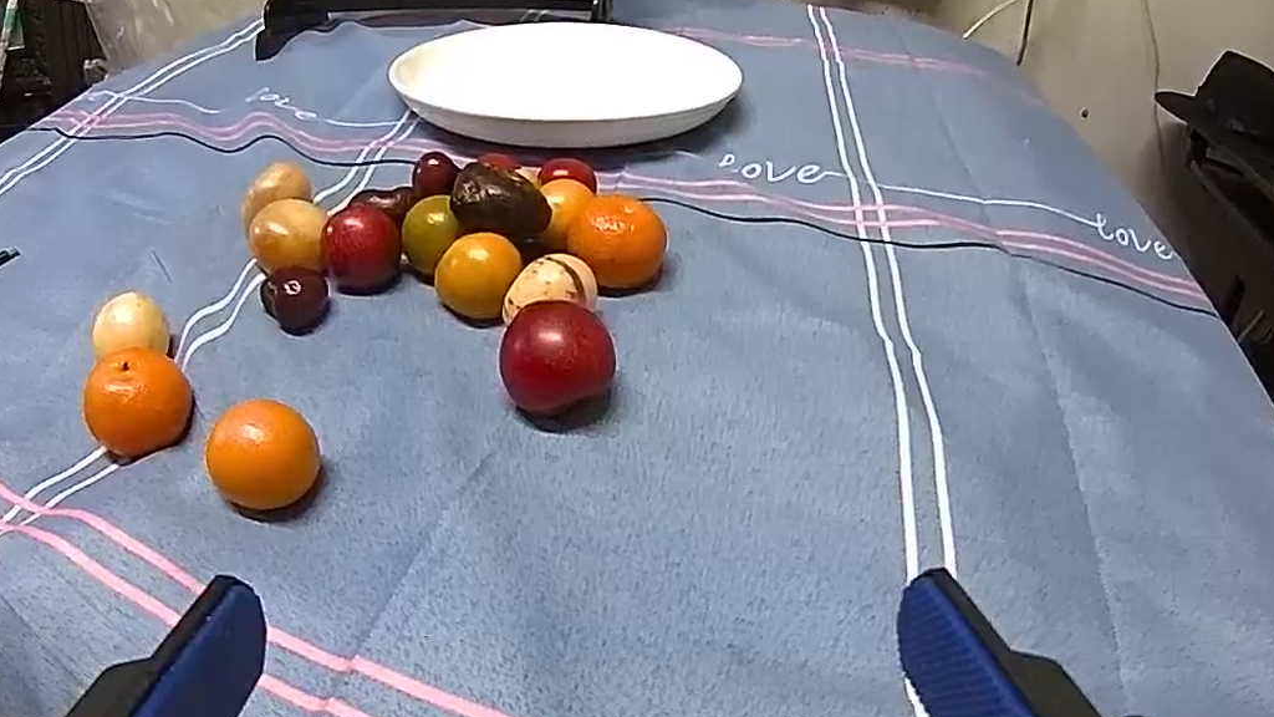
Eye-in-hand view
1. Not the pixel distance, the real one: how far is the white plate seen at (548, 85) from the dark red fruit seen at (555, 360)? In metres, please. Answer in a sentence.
In the real scene, the white plate seen at (548, 85) and the dark red fruit seen at (555, 360) are separated by 0.370 metres, point to point.
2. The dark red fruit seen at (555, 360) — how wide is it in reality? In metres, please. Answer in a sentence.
A gripper closing on the dark red fruit seen at (555, 360) needs an opening of about 0.040 metres.
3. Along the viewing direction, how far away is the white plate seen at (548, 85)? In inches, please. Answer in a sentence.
The distance from the camera to the white plate seen at (548, 85) is 22.3 inches.
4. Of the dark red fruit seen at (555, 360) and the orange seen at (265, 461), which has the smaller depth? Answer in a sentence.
In this photo, of the dark red fruit seen at (555, 360) and the orange seen at (265, 461), the one closer to the camera is the orange.
